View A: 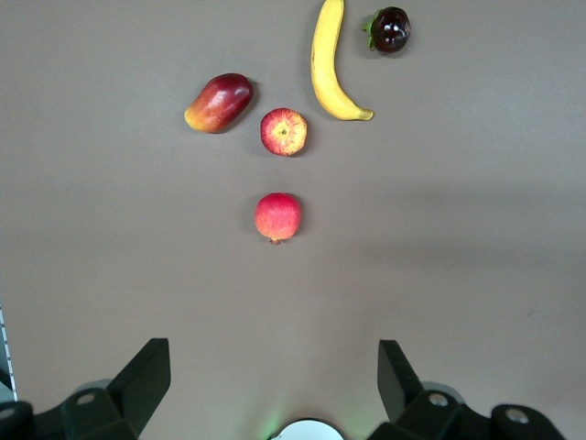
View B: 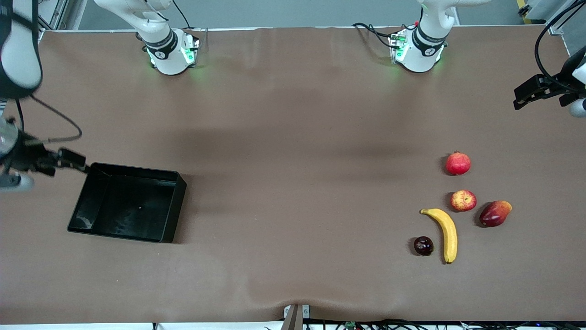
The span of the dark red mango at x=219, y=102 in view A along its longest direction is four inches.
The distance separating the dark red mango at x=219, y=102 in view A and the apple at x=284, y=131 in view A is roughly four inches.
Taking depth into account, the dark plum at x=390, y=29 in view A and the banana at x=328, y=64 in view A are four inches apart.
